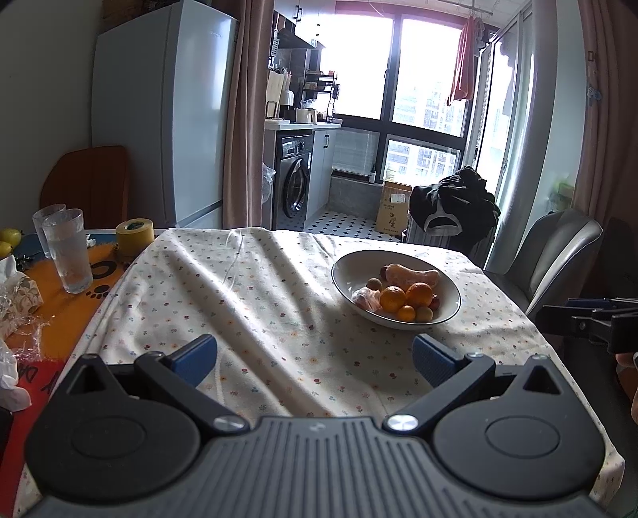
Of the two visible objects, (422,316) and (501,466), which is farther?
(422,316)

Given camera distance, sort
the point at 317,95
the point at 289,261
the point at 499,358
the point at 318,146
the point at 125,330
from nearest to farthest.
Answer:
the point at 125,330, the point at 499,358, the point at 289,261, the point at 318,146, the point at 317,95

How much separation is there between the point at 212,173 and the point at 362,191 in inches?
76.02

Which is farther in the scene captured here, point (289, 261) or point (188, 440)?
point (289, 261)

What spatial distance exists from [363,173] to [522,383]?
3019mm

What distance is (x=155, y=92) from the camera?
0.787 m

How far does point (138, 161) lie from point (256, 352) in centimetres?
97.5

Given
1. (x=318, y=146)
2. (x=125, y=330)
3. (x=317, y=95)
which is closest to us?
(x=125, y=330)

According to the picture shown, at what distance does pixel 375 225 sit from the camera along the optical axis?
8.731 feet

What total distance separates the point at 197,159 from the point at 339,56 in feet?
7.484

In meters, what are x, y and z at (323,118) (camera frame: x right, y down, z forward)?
(0.076, -1.369, 2.514)

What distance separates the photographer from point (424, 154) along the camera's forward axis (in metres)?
2.628

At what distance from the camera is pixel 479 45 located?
152.6cm

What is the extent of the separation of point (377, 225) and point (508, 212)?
1500mm

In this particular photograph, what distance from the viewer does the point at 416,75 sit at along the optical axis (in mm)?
2238

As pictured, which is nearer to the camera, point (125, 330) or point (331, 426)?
point (331, 426)

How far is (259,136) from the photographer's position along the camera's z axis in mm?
1277

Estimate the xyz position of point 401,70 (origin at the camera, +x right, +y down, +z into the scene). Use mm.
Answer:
(810, -1846, 2268)

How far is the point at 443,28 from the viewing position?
6.196ft

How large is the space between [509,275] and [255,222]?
1.293 m

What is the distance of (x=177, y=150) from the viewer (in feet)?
2.968

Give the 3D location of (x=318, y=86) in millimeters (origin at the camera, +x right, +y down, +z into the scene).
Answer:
(29, -1750, 2509)

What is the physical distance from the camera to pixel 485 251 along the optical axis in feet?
4.351
